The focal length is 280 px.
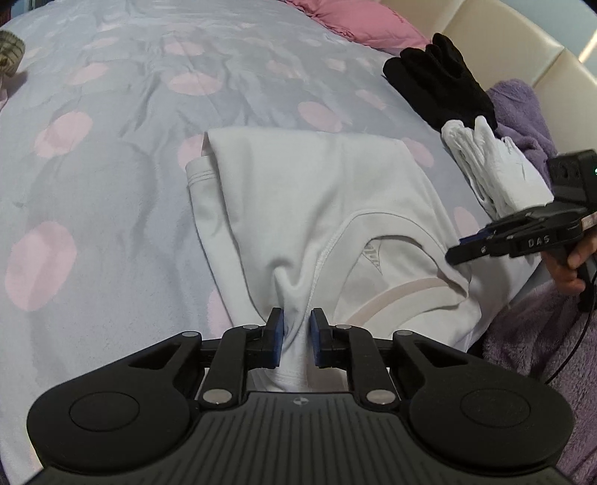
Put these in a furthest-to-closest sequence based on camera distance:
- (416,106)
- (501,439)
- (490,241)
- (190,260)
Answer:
(416,106)
(490,241)
(190,260)
(501,439)

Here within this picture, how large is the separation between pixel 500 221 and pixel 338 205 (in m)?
0.21

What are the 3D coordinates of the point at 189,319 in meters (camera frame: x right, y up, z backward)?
(-0.074, -0.047, -0.174)

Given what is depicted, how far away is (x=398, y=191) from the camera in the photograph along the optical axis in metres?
0.24

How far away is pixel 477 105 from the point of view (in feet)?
1.60

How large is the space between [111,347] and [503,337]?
45.1cm

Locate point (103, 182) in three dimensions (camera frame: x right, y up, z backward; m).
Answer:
(-0.169, 0.057, -0.194)

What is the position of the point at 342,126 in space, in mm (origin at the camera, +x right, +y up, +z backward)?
(62, 175, -370)

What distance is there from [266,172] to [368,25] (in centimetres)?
102.1

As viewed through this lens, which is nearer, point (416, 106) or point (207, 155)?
point (207, 155)

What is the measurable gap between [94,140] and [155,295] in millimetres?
180

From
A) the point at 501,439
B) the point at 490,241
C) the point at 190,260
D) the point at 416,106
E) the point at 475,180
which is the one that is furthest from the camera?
the point at 416,106

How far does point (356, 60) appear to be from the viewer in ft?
2.02

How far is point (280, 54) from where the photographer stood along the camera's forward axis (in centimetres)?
46.1

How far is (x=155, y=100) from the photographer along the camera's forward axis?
0.869 ft

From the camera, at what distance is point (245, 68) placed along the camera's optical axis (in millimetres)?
378

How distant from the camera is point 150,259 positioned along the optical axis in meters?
0.18

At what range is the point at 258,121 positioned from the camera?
0.31 m

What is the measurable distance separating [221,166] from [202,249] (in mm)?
63

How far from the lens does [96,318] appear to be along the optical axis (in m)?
0.15

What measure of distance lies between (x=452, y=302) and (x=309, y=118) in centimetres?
28.6

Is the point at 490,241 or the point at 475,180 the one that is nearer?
the point at 490,241
